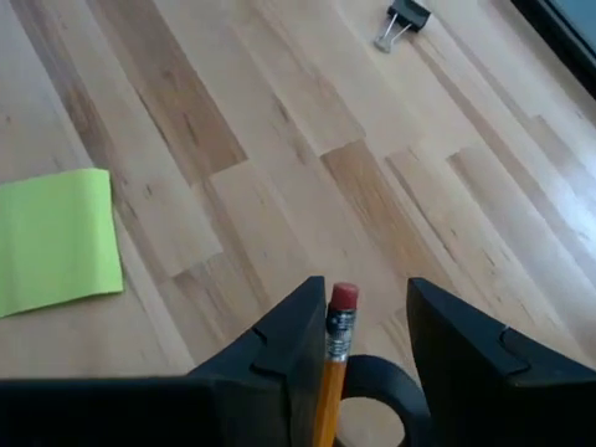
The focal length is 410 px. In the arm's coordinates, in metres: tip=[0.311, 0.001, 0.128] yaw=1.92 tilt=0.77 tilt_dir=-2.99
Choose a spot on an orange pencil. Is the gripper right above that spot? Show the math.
Orange pencil: at (328, 395)
Spot straight below the gripper: (306, 346)
Offset right in the image ~ -0.012 m (as if seen from straight overhead; perspective puts the point's pixel right of the landing spot)
Offset up in the image ~ -0.025 m
Image right, in the arm's axes = (cos(yaw), sin(yaw)) = (cos(1.92), sin(1.92)) = (-0.342, 0.940)
Image up, in the arm's axes = (-sin(yaw), cos(yaw)) = (-0.940, -0.342)
Move = offset right * image right + offset up * image up = -0.012 * (-0.342, 0.940) + (-0.025) * (-0.940, -0.342) = (0.028, -0.003) m
Goal = tip + move = (0.311, 0.001) + (0.028, -0.003) = (0.339, -0.002) m
Distance to move = sqrt(0.028**2 + (-0.003)**2) = 0.028 m
Lined up (within 0.02 m)? 0.028 >= 0.02, so no
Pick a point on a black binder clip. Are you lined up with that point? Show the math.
Black binder clip: at (416, 19)
Spot straight below the gripper: (306, 346)
Offset right in the image ~ 0.088 m
Offset up in the image ~ 0.276 m
Image right, in the arm's axes = (cos(yaw), sin(yaw)) = (cos(1.92), sin(1.92)) = (-0.342, 0.940)
Image up, in the arm's axes = (-sin(yaw), cos(yaw)) = (-0.940, -0.342)
Move = offset right * image right + offset up * image up = 0.088 * (-0.342, 0.940) + 0.276 * (-0.940, -0.342) = (-0.290, -0.012) m
Goal = tip + move = (0.311, 0.001) + (-0.290, -0.012) = (0.021, -0.011) m
Distance to move = sqrt((-0.290)**2 + (-0.012)**2) = 0.290 m
Lined up (within 0.02 m)? 0.290 >= 0.02, so no
